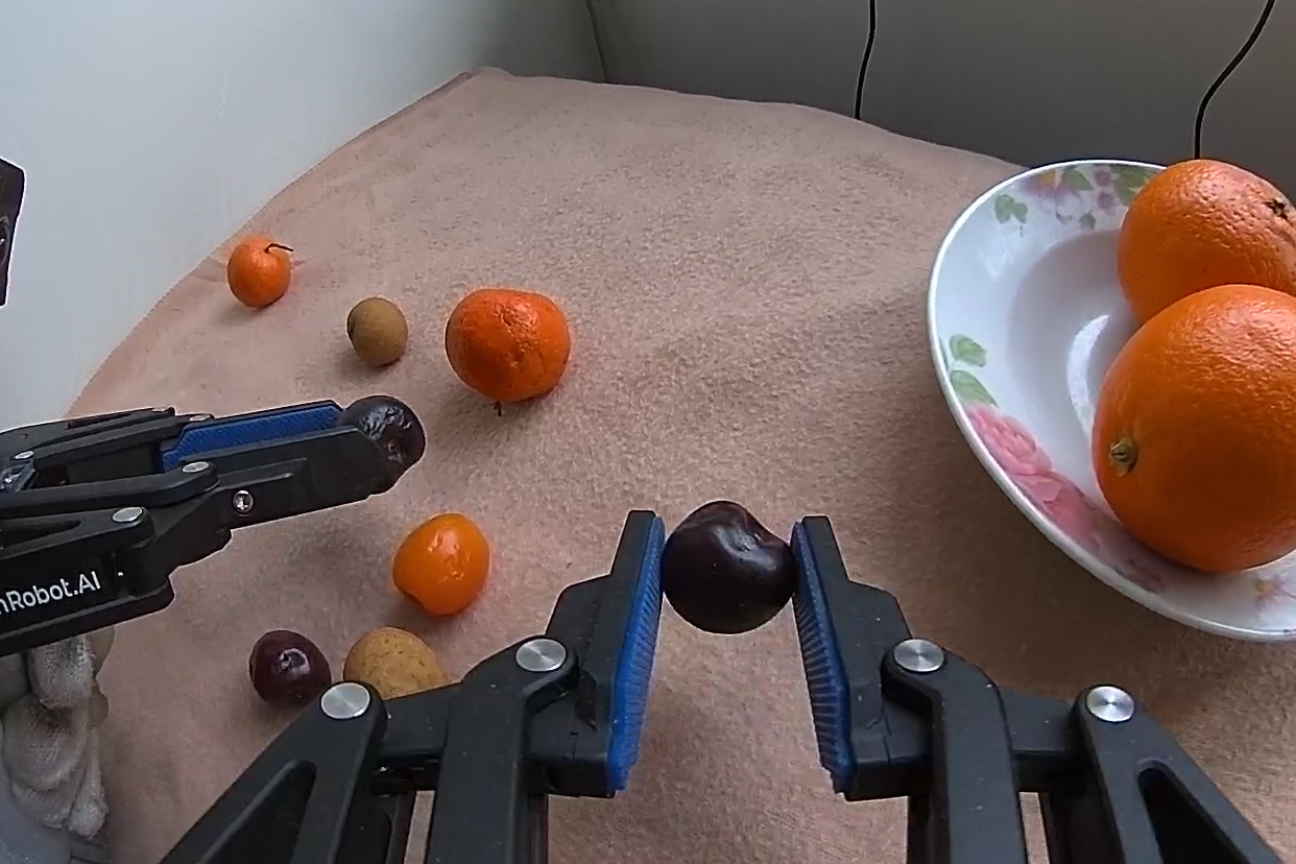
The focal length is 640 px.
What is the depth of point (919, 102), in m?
0.397
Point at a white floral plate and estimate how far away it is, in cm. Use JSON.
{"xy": [1031, 317], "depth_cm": 18.1}
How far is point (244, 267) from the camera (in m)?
0.259
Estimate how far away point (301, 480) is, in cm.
12.3
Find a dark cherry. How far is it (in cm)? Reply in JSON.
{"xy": [729, 571], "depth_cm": 10.7}
